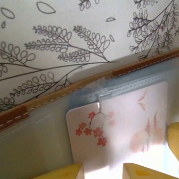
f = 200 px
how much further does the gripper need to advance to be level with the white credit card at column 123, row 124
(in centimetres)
1.2cm

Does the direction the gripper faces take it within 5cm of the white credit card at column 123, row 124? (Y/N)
Y

